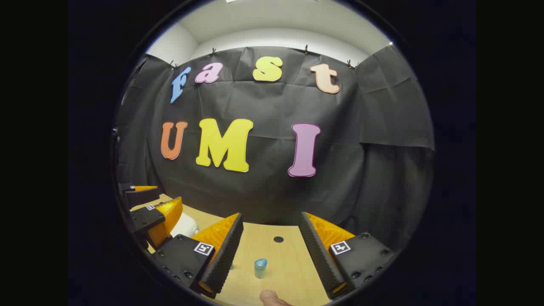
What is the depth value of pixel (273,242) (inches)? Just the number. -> 25.2
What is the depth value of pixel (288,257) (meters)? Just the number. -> 0.524
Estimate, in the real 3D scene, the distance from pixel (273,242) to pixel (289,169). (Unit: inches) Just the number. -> 18.2
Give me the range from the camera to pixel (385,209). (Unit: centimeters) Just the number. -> 58.5
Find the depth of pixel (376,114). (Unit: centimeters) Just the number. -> 61.5
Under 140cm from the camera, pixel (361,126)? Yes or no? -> yes
